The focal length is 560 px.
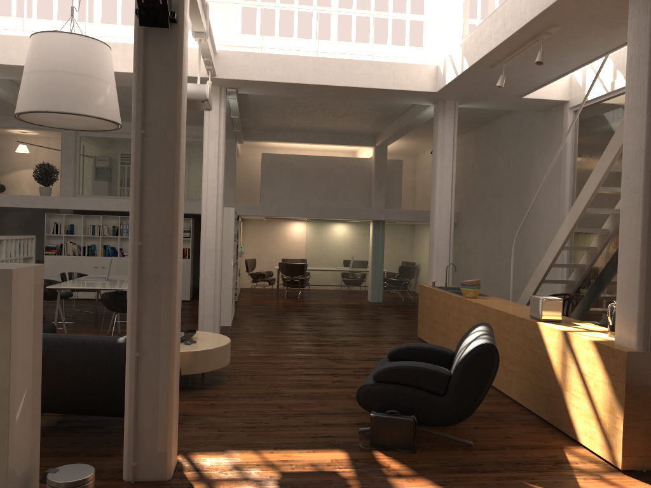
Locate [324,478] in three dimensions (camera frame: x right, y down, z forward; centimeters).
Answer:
(-1, 211, 506)

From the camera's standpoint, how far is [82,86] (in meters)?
7.44

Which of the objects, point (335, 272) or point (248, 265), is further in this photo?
point (248, 265)

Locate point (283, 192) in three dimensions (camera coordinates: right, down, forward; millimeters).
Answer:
(-1343, -1671, 18186)

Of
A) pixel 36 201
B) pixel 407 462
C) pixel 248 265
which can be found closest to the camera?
pixel 407 462

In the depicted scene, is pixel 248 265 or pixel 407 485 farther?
pixel 248 265

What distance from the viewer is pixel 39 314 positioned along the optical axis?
4049 millimetres

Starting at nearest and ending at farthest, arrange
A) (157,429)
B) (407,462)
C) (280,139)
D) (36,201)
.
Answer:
(157,429), (407,462), (36,201), (280,139)

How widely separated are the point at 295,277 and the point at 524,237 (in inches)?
309

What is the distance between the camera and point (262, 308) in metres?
15.9

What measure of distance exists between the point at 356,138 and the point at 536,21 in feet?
35.4

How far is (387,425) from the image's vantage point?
19.1 ft

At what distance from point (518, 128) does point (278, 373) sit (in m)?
8.65

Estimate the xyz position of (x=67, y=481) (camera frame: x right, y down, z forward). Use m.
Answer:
(-1.75, 1.61, 3.82)

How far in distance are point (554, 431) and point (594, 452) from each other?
703 millimetres

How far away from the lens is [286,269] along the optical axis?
18.3 meters

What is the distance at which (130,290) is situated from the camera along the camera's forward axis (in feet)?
15.9

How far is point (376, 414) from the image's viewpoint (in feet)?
19.3

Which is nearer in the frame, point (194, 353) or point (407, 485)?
point (407, 485)

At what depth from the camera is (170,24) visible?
4.70 meters

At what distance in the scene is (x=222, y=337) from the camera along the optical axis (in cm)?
855

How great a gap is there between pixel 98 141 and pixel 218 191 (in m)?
7.88

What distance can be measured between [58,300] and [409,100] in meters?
8.22
